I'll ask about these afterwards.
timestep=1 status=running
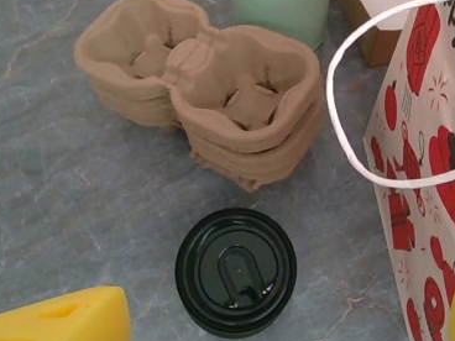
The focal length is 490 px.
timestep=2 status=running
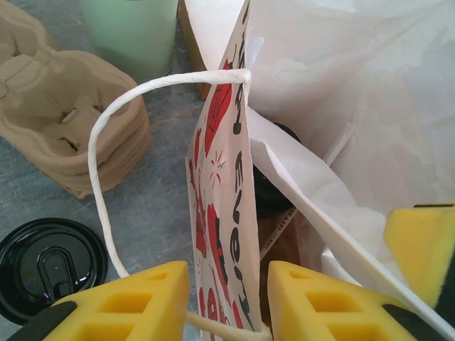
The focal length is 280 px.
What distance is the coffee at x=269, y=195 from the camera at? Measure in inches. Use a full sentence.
The camera's distance to the coffee at x=269, y=195 comes out to 9.3 in.
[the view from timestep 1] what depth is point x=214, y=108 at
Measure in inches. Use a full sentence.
The camera is separated from point x=214, y=108 by 16.2 in.
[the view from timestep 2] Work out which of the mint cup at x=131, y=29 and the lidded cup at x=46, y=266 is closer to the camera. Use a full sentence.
Of the mint cup at x=131, y=29 and the lidded cup at x=46, y=266, nearest the camera position is the lidded cup.
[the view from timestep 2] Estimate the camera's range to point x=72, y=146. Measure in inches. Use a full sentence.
Point x=72, y=146 lies at roughly 10.3 in from the camera.
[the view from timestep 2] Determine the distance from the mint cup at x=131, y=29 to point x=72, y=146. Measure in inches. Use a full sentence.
The Euclidean distance from the mint cup at x=131, y=29 to point x=72, y=146 measures 5.3 in.
